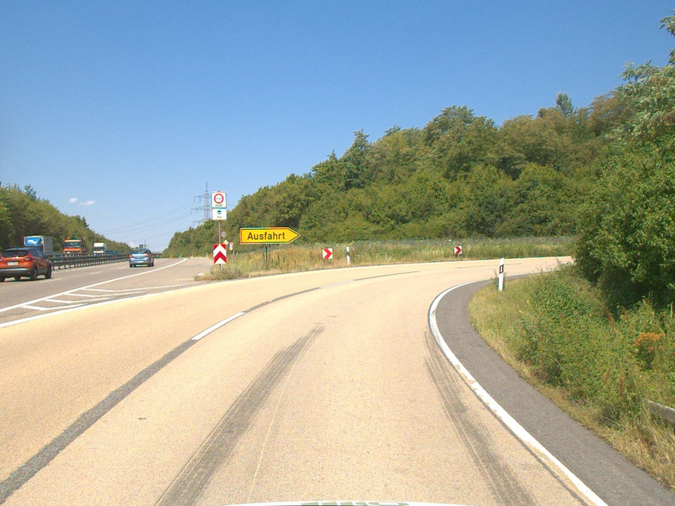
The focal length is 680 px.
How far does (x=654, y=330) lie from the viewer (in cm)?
949

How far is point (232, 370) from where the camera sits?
26.2 ft

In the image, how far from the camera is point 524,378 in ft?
26.6

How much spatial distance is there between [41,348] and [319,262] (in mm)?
25903

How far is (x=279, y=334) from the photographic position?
36.0ft

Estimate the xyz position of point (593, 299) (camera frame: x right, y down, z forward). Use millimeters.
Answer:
(5686, 983, 15330)

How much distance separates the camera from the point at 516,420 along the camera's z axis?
6.08 meters

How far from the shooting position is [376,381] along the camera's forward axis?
24.9 ft

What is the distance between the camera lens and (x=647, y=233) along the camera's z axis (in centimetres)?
1268

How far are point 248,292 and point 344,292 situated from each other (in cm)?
275

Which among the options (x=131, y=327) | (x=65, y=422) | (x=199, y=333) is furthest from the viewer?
(x=131, y=327)

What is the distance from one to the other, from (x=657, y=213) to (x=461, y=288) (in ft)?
33.1

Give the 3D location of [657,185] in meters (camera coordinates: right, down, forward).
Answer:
(5.90, -1.19, 12.73)

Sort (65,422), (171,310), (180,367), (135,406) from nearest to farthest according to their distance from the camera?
(65,422), (135,406), (180,367), (171,310)

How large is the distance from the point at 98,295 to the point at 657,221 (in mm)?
13395

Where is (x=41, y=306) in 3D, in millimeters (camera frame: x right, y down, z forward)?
(-6722, 1162, 15317)

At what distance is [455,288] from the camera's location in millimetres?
21670

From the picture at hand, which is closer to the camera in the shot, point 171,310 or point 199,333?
point 199,333

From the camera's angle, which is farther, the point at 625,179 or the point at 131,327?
the point at 625,179

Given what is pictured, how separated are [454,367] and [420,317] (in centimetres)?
530

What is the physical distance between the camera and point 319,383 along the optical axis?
7.44 m

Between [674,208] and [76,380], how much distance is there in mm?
9900

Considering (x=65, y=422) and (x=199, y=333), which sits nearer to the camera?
(x=65, y=422)
